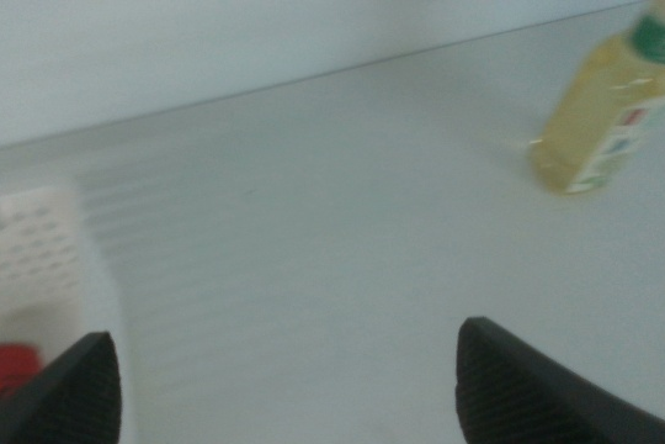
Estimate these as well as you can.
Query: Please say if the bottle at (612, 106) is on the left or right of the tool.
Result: Right, that's it.
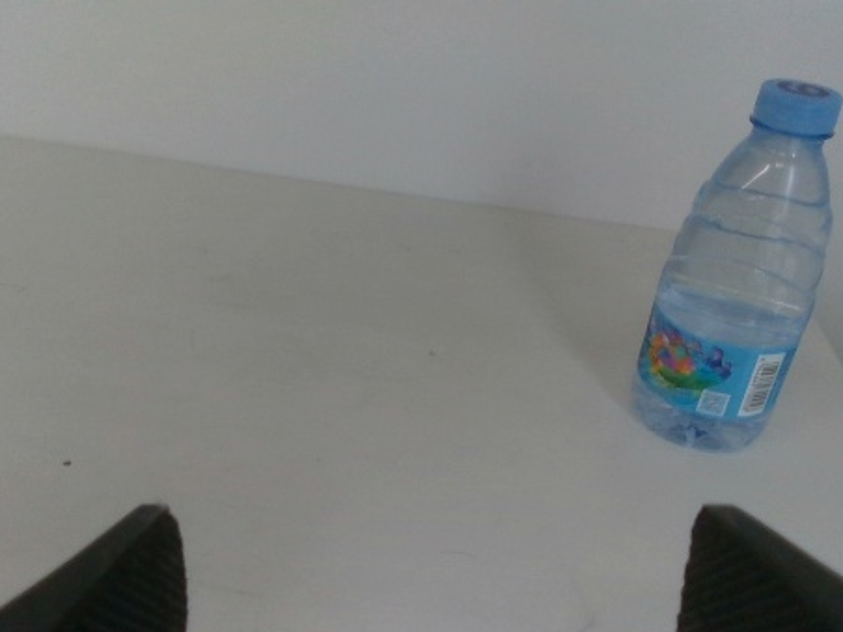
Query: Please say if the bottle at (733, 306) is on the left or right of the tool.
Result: Right, that's it.
